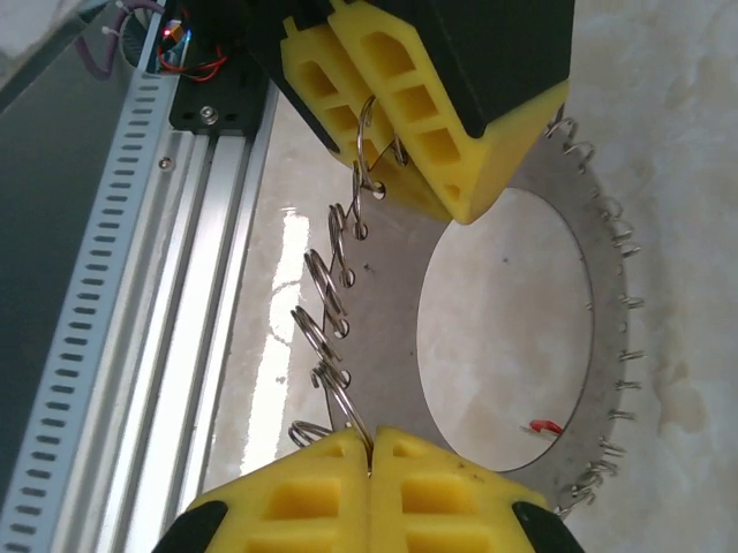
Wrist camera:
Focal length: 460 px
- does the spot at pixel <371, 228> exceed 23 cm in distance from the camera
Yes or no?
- No.
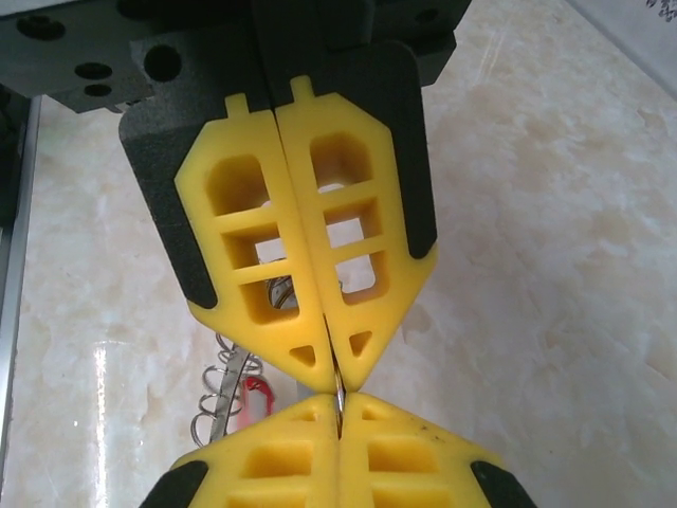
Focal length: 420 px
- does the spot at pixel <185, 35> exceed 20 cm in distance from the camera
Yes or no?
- No.
